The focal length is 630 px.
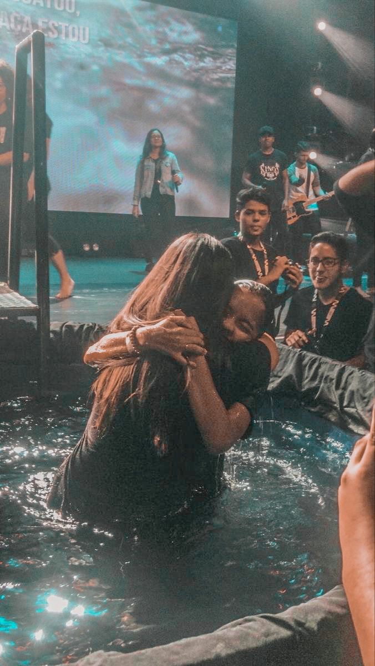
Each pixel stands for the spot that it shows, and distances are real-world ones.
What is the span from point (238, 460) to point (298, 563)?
1.11 m

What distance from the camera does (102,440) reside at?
2.02 meters

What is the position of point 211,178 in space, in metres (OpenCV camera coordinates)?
(0.46, -2.96, 11.98)

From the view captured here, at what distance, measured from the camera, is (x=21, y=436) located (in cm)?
358

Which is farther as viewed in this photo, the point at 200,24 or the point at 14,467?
the point at 200,24

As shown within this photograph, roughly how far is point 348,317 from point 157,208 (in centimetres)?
638

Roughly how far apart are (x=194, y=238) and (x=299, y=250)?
7.76 m

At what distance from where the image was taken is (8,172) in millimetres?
5539

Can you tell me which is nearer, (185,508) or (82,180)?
(185,508)

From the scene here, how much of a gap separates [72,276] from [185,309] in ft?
25.1

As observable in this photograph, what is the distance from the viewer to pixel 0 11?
9.38 meters

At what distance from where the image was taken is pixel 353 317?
3990mm

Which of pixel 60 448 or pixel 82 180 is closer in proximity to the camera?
pixel 60 448

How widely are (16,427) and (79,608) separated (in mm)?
1915

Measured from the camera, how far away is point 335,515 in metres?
2.77

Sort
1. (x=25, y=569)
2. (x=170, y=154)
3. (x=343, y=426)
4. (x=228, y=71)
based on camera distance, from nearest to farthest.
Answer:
(x=25, y=569), (x=343, y=426), (x=170, y=154), (x=228, y=71)

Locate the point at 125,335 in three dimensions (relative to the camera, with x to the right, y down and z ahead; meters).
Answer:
(-0.20, 0.01, 2.00)

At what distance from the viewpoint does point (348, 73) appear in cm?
1295

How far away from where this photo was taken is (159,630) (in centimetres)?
185

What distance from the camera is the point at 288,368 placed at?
4145 millimetres

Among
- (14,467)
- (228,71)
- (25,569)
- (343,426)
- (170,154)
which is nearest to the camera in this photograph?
(25,569)

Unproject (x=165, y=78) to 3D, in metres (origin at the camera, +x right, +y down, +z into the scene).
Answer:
(-0.39, -4.49, 11.05)

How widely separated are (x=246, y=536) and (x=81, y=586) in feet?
2.32
